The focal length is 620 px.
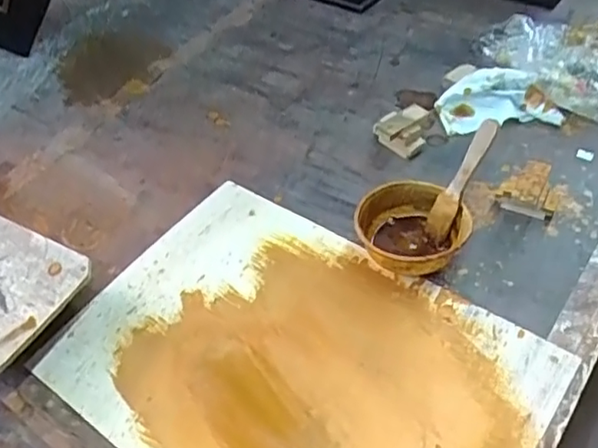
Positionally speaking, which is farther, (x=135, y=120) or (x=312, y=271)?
(x=135, y=120)

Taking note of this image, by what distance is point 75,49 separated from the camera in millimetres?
1006

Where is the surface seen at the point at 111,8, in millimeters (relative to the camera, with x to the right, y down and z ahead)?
(-331, -381, 1090)

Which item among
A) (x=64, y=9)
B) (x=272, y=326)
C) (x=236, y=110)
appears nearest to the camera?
(x=272, y=326)

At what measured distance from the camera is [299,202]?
2.414ft

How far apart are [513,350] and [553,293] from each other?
0.08 metres

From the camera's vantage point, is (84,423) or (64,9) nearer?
(84,423)

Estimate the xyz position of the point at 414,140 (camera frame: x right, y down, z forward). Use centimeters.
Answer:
(13.8, -10.0, 73.4)

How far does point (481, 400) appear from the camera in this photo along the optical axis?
0.55 meters

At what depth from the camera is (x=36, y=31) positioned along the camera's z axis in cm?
102.4

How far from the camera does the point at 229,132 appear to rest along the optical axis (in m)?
0.83

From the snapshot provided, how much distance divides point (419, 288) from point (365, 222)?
10.0cm

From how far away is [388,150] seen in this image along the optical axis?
2.498 feet

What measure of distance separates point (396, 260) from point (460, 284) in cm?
8.1

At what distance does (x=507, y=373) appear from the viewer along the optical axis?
56.0cm

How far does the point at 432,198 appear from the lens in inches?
26.17

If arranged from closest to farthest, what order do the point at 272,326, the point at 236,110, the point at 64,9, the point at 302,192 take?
the point at 272,326, the point at 302,192, the point at 236,110, the point at 64,9

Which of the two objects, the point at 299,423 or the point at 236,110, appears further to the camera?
the point at 236,110

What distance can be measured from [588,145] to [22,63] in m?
0.84

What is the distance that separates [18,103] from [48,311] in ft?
1.47

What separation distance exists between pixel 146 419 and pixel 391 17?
0.70 metres

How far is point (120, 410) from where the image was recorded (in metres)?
0.57

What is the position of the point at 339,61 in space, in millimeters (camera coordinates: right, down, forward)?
(59, -237, 899)
